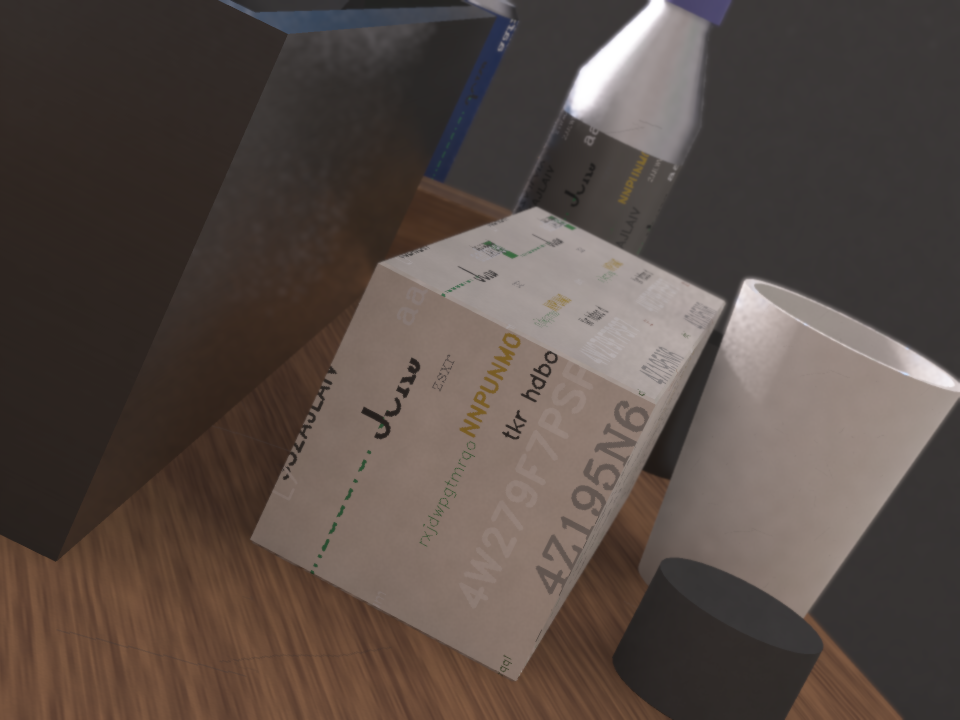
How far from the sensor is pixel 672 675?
48.2 centimetres

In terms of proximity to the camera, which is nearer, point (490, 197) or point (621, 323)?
point (621, 323)

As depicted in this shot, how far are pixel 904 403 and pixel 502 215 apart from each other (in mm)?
333

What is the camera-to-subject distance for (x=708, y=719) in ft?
1.577

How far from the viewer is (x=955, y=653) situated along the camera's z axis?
119.04 inches

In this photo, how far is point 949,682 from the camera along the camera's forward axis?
3.032 metres

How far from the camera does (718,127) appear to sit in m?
2.973

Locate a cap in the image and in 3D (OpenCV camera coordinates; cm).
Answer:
(714, 647), at (5.7, 7.0, 47.7)

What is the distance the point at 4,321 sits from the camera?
0.398 meters

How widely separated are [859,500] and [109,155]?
0.261 meters

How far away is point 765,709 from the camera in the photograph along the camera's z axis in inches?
19.04

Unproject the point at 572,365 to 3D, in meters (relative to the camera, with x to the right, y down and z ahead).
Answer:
(0.021, 0.001, 0.444)

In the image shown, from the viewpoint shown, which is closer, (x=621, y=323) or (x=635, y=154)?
(x=621, y=323)

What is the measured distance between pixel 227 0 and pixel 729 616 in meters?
0.200

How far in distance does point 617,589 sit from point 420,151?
0.230 meters

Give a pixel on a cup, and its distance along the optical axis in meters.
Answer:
(795, 444), 0.548 meters

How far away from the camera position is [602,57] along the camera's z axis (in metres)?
0.751

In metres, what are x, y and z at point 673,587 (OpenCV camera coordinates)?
(0.048, 0.057, 0.486)

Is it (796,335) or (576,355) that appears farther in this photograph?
(796,335)
